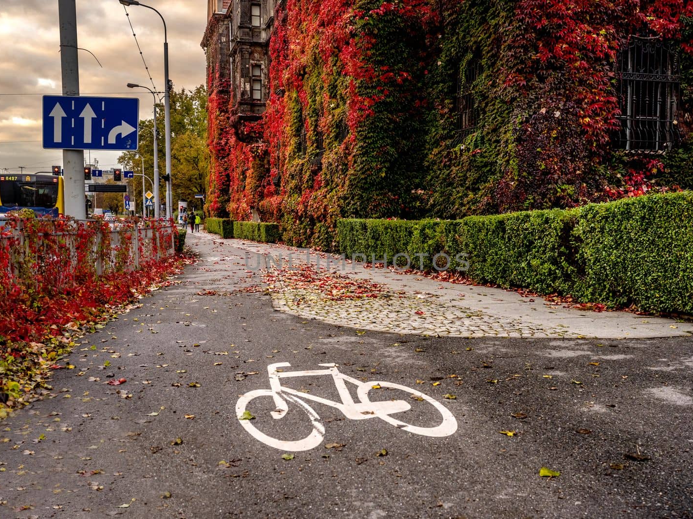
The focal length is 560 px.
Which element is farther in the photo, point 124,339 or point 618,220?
point 618,220

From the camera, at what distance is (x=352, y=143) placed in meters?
21.2

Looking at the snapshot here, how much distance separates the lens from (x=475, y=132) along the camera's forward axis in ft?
55.6

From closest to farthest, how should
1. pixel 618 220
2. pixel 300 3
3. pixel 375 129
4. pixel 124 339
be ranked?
1. pixel 124 339
2. pixel 618 220
3. pixel 375 129
4. pixel 300 3

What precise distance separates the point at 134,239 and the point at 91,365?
8.59 metres

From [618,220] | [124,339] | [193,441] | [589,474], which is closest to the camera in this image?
[589,474]

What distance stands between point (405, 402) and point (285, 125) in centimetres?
2955

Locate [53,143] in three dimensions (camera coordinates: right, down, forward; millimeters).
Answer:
(-4412, -1745, 8456)

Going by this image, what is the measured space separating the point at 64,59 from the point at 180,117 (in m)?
67.1

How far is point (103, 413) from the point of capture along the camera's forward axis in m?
4.70

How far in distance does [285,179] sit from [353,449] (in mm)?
29569

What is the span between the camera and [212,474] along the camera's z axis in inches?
141

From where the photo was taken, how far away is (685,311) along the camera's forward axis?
7976mm

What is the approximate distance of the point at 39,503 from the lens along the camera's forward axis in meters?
3.23

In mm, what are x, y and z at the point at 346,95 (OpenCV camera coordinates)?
(-16, -6350, 21550)

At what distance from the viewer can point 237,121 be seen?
41356 millimetres

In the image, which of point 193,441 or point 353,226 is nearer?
point 193,441

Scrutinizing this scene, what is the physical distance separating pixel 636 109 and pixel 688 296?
10.1 m

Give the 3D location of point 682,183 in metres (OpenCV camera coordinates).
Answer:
(9.56, -2.16, 15.69)

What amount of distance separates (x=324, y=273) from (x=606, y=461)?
12.4 meters

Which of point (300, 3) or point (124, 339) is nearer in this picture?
point (124, 339)

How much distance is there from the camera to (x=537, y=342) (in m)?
6.96

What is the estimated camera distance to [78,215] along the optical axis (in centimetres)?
928
